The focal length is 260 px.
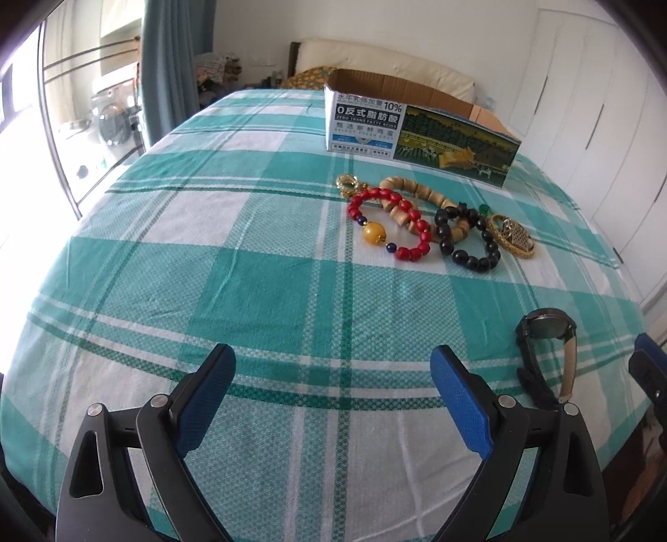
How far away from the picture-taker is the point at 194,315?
136 mm

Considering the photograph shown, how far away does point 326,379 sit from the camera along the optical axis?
124 mm

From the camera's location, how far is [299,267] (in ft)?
0.560

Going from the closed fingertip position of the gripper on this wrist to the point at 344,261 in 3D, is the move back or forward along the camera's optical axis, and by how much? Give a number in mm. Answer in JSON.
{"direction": "forward", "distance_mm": 48}

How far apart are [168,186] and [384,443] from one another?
28.6 centimetres

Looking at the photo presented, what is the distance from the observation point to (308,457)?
97mm

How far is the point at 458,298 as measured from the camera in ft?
0.557

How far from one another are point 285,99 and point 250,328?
562mm

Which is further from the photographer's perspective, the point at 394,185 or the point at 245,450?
the point at 394,185

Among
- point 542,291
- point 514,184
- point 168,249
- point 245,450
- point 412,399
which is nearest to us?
point 245,450

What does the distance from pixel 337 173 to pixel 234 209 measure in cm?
11.7

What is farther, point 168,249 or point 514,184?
point 514,184

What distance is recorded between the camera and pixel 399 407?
0.387 feet

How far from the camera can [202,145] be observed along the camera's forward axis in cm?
28.7

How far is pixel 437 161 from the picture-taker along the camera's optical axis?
300mm

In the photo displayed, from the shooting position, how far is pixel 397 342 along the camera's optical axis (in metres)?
0.142

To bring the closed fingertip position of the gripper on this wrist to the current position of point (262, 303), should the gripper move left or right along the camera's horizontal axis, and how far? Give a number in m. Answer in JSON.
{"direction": "left", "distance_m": 0.041}

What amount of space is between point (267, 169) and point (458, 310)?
226 mm

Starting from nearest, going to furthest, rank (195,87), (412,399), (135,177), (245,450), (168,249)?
(245,450) < (412,399) < (168,249) < (135,177) < (195,87)

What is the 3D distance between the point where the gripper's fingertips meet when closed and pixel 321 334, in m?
0.012

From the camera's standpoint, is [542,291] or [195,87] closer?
[542,291]

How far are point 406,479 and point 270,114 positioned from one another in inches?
20.11

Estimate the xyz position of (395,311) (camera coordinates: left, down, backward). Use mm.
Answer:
(-40, 22, -157)

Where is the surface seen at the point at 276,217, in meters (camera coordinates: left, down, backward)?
(0.044, -0.048, -0.201)

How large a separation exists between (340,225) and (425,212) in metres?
0.093

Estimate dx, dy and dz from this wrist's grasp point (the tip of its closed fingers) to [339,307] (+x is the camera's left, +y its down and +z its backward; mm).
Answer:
(-5, -16, -24)

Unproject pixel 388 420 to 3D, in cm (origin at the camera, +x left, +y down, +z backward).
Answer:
(-2.9, 7.3, -11.3)
